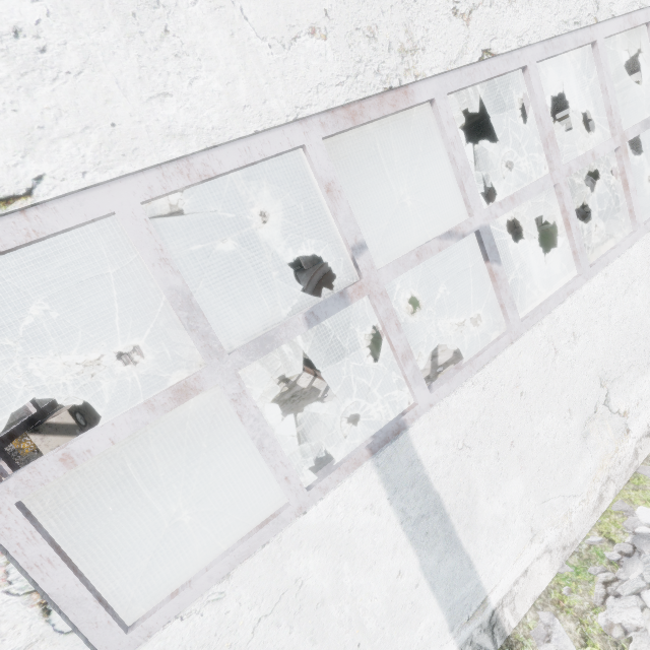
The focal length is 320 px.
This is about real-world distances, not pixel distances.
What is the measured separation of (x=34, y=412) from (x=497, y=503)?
6.13 m

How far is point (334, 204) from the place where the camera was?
7.91 ft

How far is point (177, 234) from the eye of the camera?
1246 centimetres

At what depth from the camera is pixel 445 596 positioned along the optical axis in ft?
9.78

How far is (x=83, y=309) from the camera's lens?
9.86 meters

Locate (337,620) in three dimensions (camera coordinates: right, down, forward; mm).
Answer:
(99, 2293, 2525)

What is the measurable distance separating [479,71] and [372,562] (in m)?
4.34

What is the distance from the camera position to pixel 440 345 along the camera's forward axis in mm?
9844

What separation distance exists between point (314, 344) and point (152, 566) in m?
7.06

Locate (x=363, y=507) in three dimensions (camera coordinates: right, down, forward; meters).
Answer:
(0.30, 1.45, 2.58)

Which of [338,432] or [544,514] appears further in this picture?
[338,432]

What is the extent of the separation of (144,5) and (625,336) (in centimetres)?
558

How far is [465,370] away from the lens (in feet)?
9.89

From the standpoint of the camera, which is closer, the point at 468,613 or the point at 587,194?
the point at 468,613

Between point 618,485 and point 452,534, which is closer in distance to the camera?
point 452,534

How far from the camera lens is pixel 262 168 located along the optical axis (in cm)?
948

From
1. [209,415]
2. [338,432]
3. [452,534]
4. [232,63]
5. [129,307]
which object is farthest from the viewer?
[129,307]

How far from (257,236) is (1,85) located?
19.2 metres

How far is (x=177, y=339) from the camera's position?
61.0 feet

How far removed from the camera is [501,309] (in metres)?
3.25

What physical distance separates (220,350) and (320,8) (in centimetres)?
247

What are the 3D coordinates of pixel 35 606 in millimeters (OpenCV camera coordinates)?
(-1566, 1522, 1755)

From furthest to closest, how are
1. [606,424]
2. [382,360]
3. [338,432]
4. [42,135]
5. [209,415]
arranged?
[382,360]
[338,432]
[209,415]
[606,424]
[42,135]
